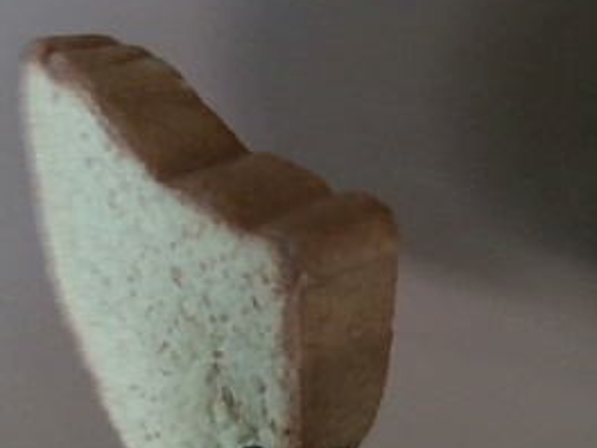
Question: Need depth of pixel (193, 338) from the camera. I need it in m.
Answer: about 0.165 meters

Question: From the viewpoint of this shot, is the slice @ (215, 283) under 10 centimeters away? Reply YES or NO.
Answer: NO

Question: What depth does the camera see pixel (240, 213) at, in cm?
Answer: about 14.2 centimeters

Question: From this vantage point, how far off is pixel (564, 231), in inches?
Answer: about 11.5 inches

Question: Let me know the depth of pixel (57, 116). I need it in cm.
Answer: about 19.1 centimeters

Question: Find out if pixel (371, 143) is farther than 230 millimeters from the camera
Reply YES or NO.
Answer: YES

